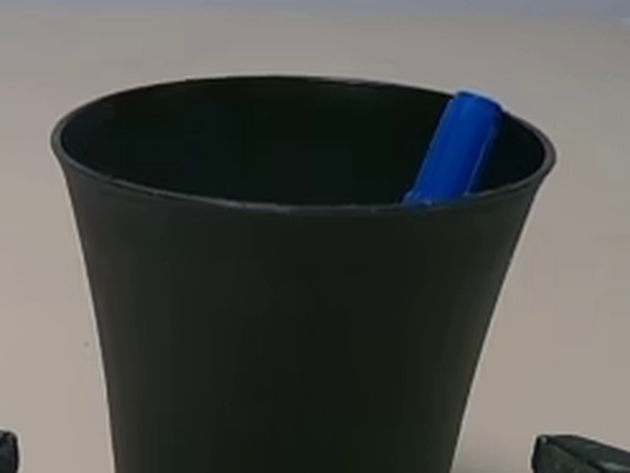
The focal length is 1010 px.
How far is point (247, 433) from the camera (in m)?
0.162
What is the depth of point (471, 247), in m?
0.146
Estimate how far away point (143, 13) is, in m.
0.953
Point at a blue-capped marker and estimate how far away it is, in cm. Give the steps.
Location: (458, 148)
Opposite edges: (429, 142), (485, 167)
Apparent size = √((485 - 429)² + (167 - 142)²) = 61 px
Physical size ≈ 1.1 cm
Distance from the camera = focal length × physical size / apparent size = 1010 × 1.1 / 61 = 18.2 cm
